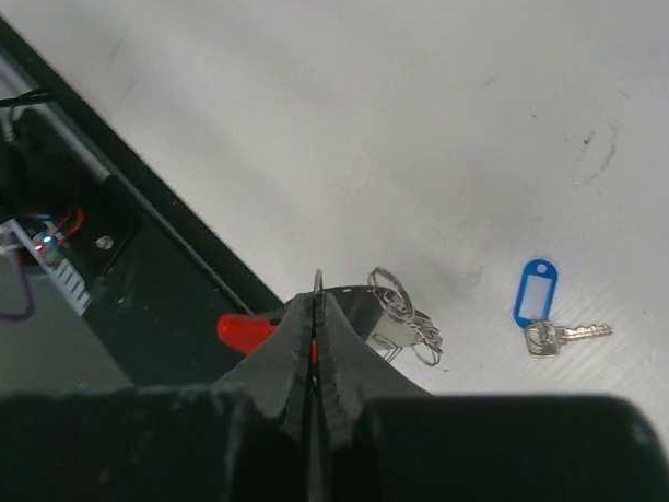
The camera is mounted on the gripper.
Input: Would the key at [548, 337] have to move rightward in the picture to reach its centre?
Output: no
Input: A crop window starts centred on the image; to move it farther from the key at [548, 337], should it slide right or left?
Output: left
